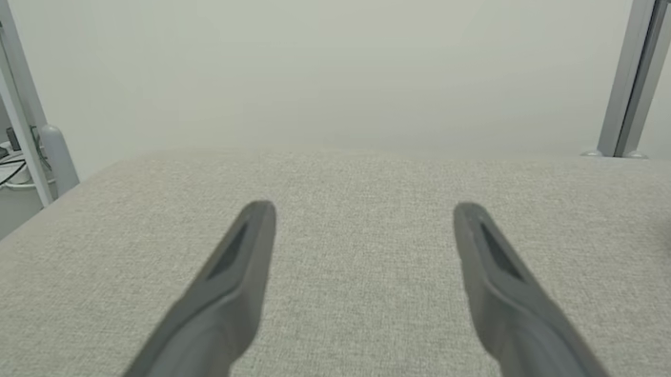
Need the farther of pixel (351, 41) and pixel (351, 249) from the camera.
pixel (351, 41)
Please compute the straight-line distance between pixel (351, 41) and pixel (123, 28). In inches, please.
14.5
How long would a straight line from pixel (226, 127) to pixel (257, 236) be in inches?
29.7
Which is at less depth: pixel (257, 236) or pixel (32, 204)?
pixel (257, 236)
